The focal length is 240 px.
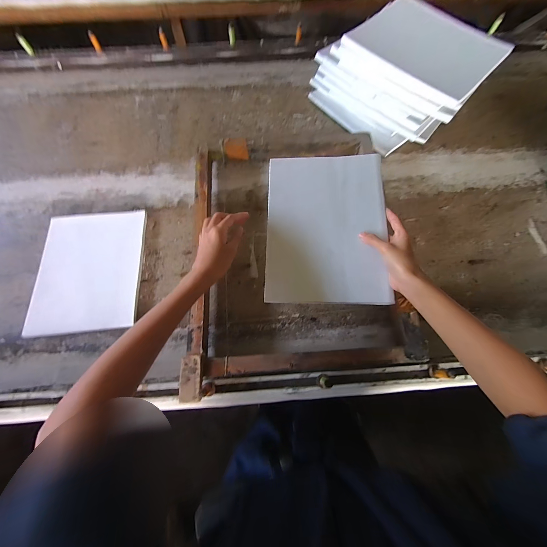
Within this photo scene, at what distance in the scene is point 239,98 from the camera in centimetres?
65.7

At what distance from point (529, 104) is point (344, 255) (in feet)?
2.336

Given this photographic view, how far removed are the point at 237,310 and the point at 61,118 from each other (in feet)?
2.308

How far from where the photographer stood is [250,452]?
443mm

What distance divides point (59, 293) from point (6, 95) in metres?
0.657

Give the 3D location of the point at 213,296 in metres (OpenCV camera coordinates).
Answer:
(-0.120, 0.046, 0.474)

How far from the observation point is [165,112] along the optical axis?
645 mm

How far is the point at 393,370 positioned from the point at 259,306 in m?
0.260

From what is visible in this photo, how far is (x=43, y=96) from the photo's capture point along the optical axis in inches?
26.24

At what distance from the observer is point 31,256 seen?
0.495m

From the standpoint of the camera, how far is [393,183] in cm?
55.7

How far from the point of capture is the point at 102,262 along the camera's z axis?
49.1 centimetres

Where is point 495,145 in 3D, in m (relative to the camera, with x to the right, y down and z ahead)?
(0.569, -0.328, 0.609)

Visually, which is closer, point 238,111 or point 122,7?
point 238,111

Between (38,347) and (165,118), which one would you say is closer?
(38,347)

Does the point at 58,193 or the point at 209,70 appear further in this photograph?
the point at 209,70

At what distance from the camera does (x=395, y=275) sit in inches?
14.19

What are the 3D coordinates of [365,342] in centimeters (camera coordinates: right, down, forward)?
(17.4, 13.0, 45.0)

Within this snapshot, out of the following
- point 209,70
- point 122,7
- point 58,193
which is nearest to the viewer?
point 58,193

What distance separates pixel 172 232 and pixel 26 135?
0.507 meters

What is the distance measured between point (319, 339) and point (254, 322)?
12.8 cm

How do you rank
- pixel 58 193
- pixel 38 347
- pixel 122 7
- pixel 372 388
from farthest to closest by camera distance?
pixel 122 7, pixel 58 193, pixel 38 347, pixel 372 388

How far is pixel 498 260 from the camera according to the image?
1.622 ft
